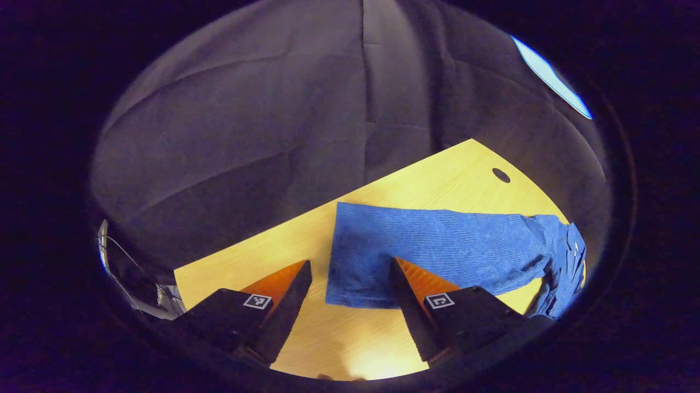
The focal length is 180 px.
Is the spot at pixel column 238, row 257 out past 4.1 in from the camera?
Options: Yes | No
Yes
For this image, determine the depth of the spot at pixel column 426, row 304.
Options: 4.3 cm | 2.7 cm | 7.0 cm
7.0 cm
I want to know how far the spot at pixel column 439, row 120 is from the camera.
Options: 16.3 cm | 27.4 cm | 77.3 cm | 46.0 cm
46.0 cm
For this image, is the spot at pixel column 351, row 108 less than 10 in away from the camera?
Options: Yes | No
No
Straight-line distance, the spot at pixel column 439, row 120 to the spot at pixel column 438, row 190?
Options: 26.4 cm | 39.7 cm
39.7 cm
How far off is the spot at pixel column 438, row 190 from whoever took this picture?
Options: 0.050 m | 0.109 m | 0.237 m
0.237 m
